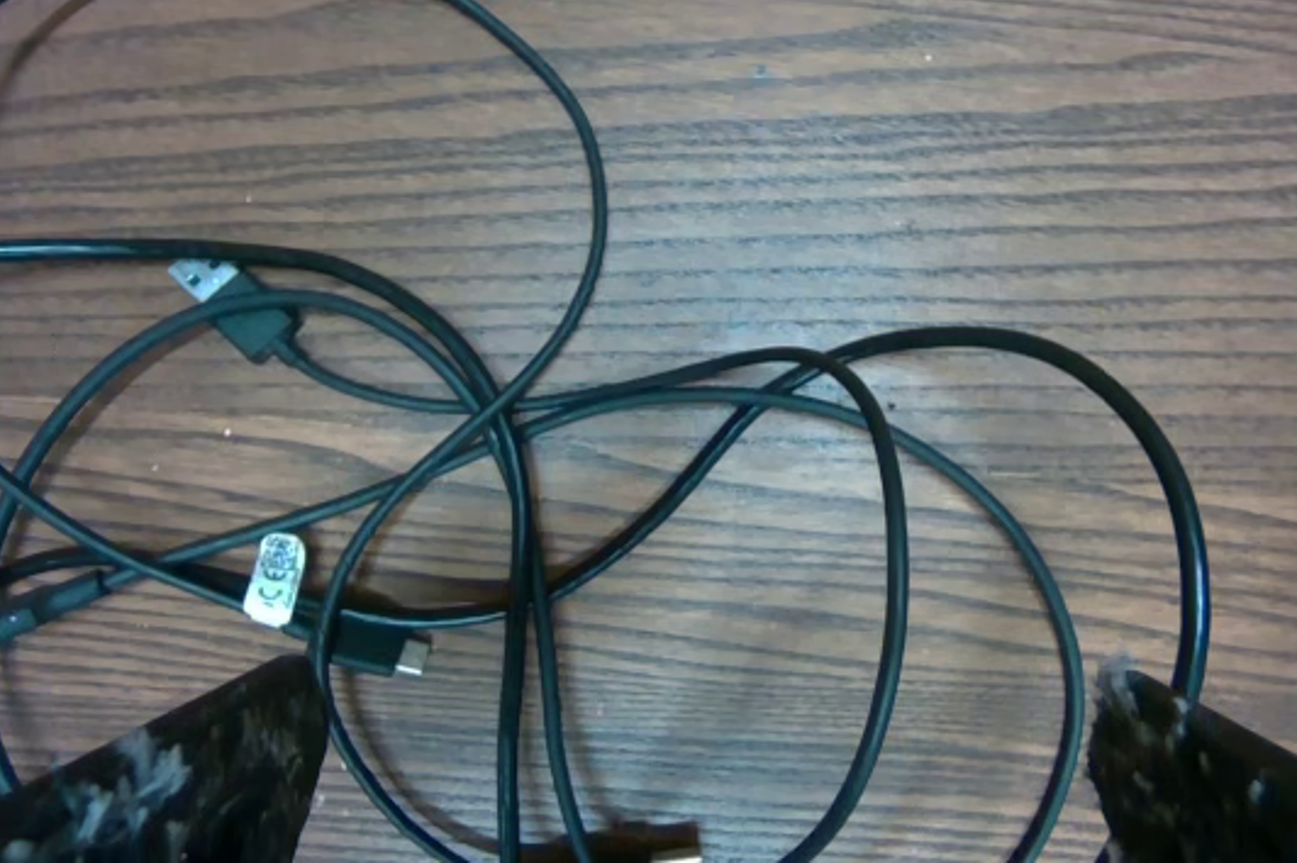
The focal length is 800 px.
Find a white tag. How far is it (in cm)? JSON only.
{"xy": [284, 554], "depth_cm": 18.5}
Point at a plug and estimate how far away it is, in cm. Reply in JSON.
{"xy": [213, 279], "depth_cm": 19.2}
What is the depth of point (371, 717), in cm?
19.8
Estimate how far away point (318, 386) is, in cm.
19.8
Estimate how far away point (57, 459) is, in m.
0.193
